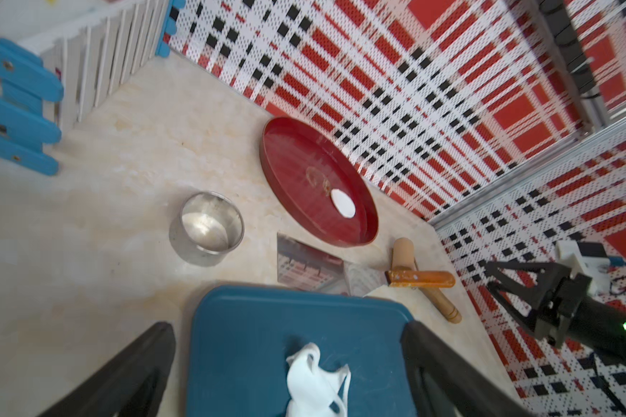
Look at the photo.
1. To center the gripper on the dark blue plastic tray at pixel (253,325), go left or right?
Left
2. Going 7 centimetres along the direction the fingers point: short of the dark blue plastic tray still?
Yes
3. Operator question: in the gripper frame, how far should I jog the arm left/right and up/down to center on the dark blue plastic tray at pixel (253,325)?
Left by 3.1 centimetres, then down by 12.9 centimetres
